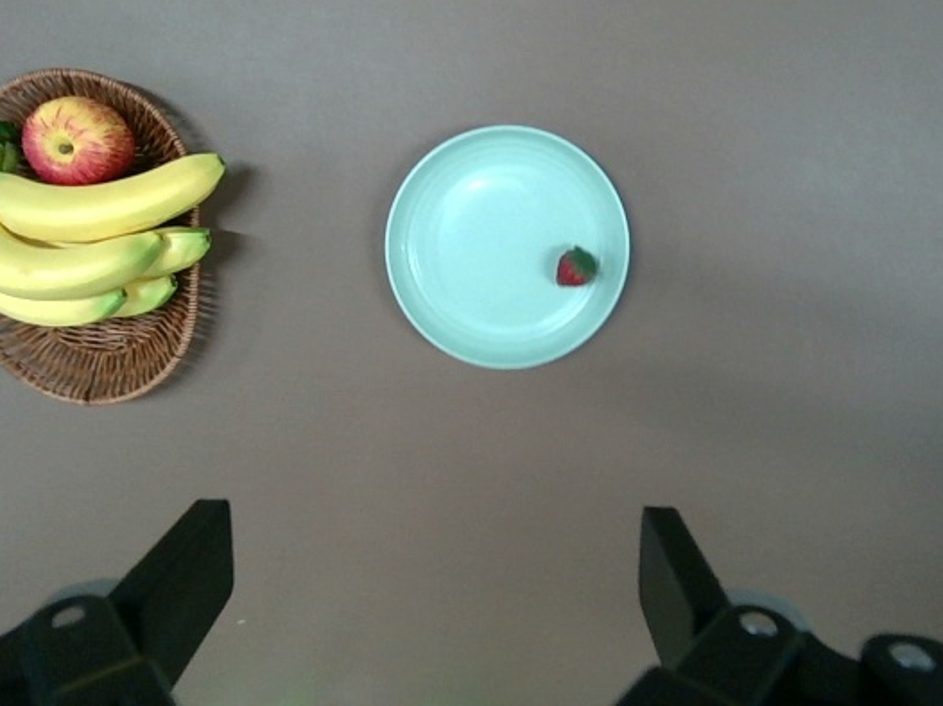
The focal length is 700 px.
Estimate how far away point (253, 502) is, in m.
0.641
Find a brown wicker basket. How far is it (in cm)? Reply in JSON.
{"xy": [110, 361], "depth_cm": 61.2}
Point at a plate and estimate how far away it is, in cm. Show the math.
Location: (484, 217)
Opposite edges: (386, 247), (628, 247)
Apparent size = 628 − 386 = 242 px
True size ≈ 19.8 cm
Depth = focal length × true size / apparent size = 700 × 19.8 / 242 = 57.3 cm
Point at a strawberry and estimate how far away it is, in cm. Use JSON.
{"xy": [576, 267], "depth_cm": 56.2}
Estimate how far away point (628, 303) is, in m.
0.592
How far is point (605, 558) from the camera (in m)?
0.633
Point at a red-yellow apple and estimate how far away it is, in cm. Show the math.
Location: (77, 142)
Opposite edges: (77, 97), (77, 183)
Apparent size = 183 − 97 = 86 px
True size ≈ 6.5 cm
Depth = focal length × true size / apparent size = 700 × 6.5 / 86 = 52.9 cm
